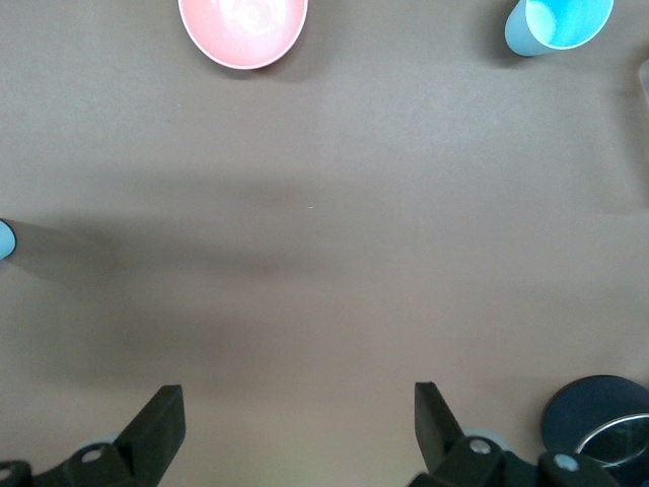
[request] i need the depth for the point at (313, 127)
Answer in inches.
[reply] 18.6
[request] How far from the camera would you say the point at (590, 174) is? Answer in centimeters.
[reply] 46.8
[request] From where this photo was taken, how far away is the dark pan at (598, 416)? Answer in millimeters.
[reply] 474
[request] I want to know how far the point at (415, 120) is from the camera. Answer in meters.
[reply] 0.464
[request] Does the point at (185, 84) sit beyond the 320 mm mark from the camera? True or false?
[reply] True
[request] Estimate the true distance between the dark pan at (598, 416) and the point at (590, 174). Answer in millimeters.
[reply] 295
